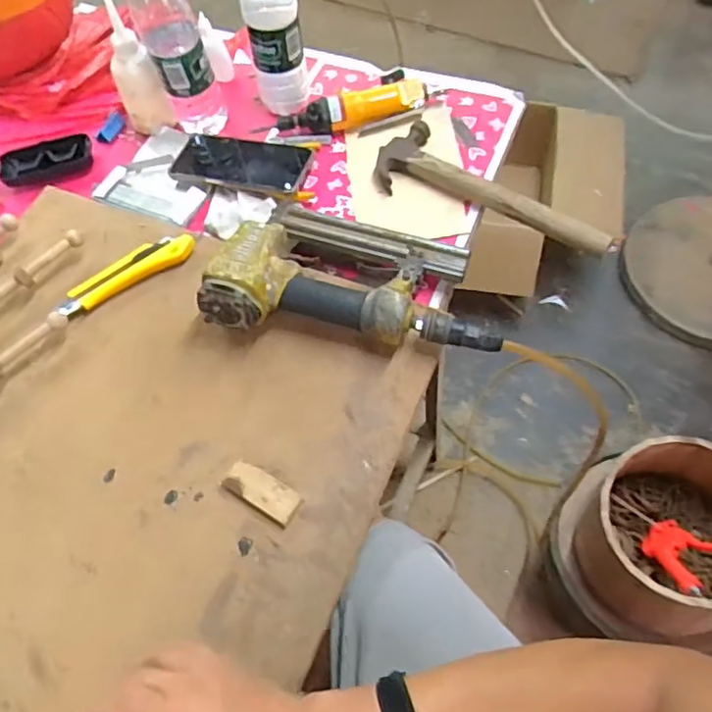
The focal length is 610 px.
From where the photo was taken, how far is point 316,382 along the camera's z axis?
57.2cm

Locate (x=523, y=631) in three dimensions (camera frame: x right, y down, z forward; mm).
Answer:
(276, 454, 1012)

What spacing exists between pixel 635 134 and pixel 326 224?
101.5 centimetres

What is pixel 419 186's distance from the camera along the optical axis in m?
0.68

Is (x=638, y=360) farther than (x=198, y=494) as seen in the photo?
Yes

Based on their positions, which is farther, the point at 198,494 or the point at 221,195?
the point at 221,195

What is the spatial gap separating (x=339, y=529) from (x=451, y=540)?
0.64 meters

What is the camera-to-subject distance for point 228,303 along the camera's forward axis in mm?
558

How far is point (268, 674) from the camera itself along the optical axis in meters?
0.46

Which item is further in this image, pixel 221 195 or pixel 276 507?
pixel 221 195

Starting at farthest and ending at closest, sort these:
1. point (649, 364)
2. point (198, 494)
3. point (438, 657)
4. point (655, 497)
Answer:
point (649, 364) → point (655, 497) → point (198, 494) → point (438, 657)

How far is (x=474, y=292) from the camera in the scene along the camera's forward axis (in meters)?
1.30

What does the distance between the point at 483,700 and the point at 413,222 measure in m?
0.46

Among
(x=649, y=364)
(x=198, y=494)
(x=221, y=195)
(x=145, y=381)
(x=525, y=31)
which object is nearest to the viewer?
(x=198, y=494)

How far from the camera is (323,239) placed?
62.4 centimetres

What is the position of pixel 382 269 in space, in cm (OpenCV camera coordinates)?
(2.6, -8.5, 59.8)

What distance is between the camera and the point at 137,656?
47.5 centimetres

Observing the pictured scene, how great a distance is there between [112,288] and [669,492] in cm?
74.4

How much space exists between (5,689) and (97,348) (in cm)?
29.7

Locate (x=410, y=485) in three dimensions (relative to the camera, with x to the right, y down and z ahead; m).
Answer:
(0.093, 0.222, 1.045)

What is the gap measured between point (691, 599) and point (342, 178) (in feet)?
1.99

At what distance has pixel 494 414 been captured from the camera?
122.2cm

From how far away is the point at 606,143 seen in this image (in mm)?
1137
